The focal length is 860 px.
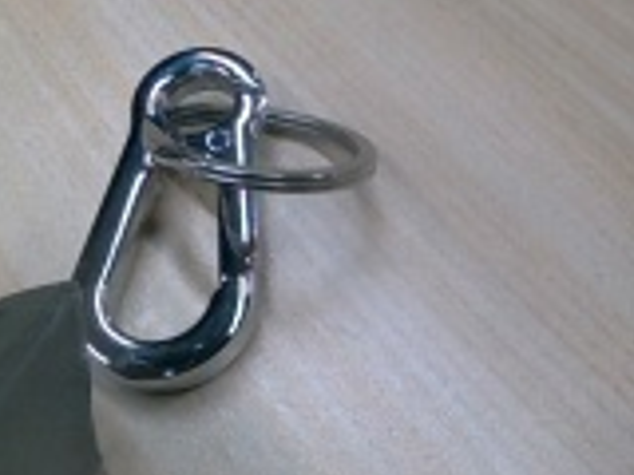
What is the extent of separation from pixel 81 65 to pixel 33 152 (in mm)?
17

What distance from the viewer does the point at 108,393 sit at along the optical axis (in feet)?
0.350

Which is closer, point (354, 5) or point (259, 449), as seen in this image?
point (259, 449)

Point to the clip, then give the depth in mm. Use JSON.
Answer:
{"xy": [176, 227], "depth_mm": 119}

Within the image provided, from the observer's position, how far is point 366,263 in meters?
0.114

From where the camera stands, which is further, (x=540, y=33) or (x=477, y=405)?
(x=540, y=33)

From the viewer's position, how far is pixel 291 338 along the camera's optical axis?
10.9 centimetres

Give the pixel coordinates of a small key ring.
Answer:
[299,160]

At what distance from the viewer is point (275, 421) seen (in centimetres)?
10.3

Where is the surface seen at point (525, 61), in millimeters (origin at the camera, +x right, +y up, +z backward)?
(32, 27, -132)

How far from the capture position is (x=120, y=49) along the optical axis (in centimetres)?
13.6

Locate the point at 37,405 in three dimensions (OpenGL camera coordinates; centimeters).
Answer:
(-2.5, -1.5, -7.8)

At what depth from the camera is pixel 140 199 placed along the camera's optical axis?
0.116 metres

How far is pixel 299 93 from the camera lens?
0.428 ft

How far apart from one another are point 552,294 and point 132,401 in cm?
5.5

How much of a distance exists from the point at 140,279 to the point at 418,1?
0.208 feet

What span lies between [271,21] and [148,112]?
2.9 cm

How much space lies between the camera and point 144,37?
0.137 meters
